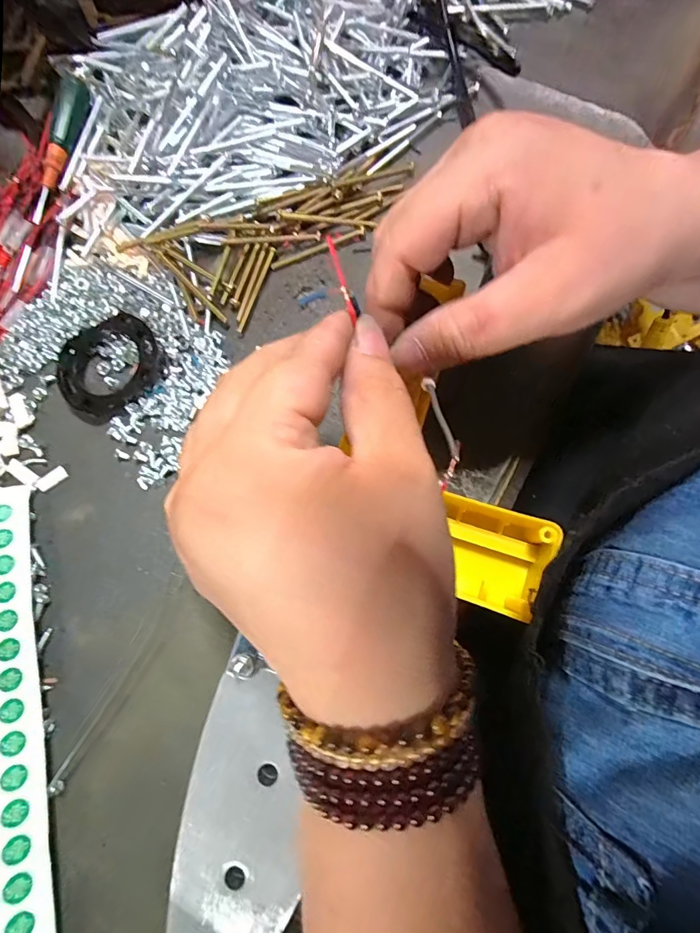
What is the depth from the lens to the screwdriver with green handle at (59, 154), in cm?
26.3
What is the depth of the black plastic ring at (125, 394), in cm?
23.4
